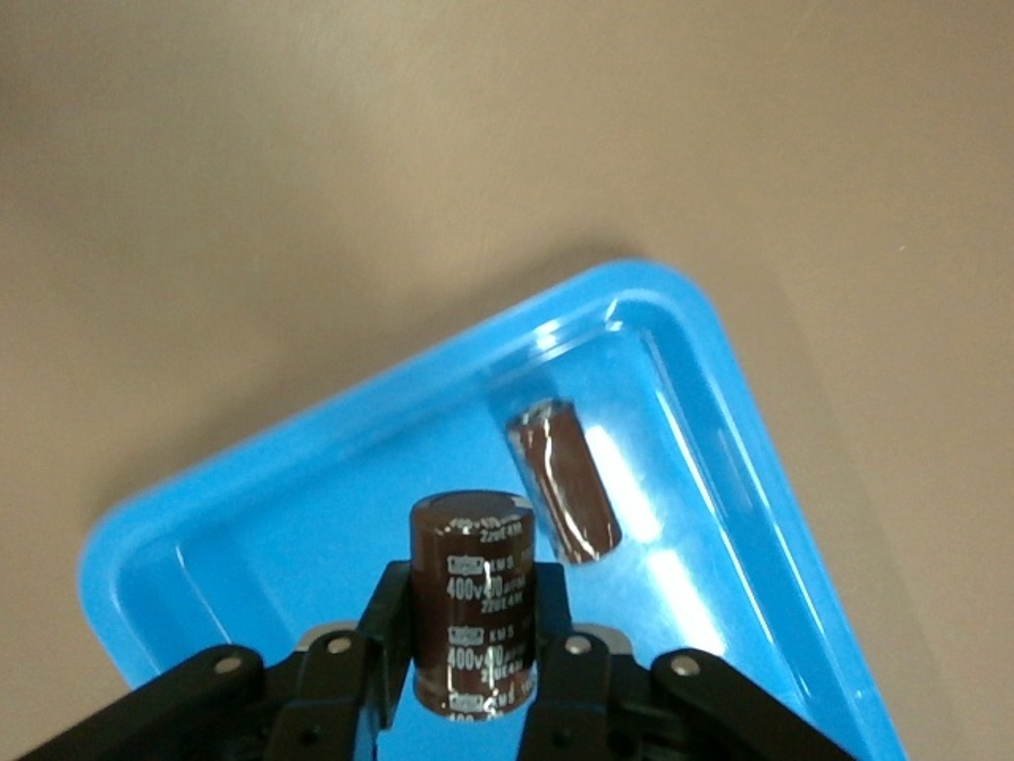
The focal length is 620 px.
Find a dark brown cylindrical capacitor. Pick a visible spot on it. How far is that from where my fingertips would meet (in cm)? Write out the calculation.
Where the fingertips would meet: at (473, 619), depth ≈ 16.4 cm
Dark brown cylindrical capacitor: at (472, 538), depth ≈ 13.0 cm
Ahead = object depth − fingertip depth = 13.0 − 16.4 = -3.4 cm
Right of the fingertips ≈ 0.2 cm
Down from the fingertips ≈ -3.0 cm
Distance = √(ahead² + right² + down²) = √((-3.4)² + 0.2² + (-3.0)²) = 4.5 cm
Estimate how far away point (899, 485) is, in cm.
28.0
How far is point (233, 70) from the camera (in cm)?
23.4
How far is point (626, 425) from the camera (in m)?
0.26
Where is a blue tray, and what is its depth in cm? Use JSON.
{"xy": [265, 543], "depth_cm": 25.6}
